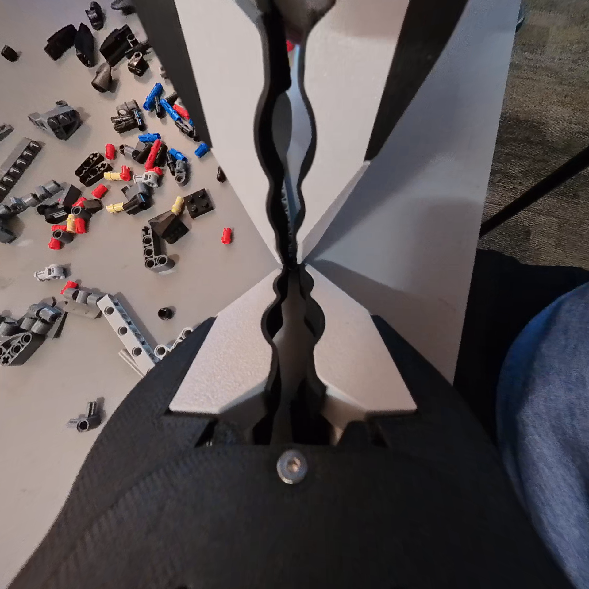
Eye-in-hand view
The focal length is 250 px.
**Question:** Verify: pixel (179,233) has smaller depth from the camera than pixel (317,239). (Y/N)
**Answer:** N

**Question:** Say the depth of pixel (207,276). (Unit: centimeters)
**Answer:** 15.9 centimetres.

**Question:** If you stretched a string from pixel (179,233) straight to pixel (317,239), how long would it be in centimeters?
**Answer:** Approximately 9.7 centimetres.

